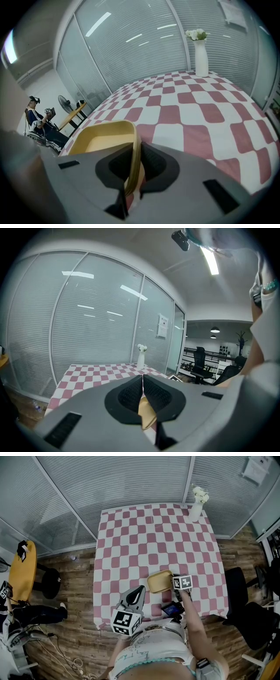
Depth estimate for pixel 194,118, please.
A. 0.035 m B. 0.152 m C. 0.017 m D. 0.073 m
B. 0.152 m
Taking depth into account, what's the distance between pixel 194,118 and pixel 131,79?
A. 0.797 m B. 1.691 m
A. 0.797 m
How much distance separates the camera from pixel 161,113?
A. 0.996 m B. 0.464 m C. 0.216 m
C. 0.216 m
